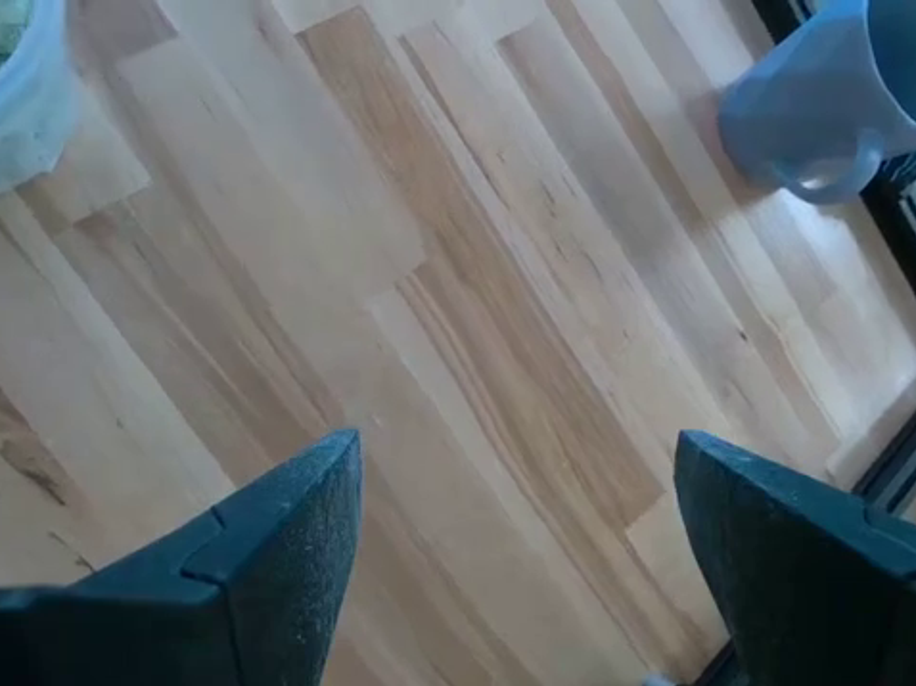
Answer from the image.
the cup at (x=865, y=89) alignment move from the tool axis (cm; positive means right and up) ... [+17, +7]
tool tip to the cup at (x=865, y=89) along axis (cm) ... 21
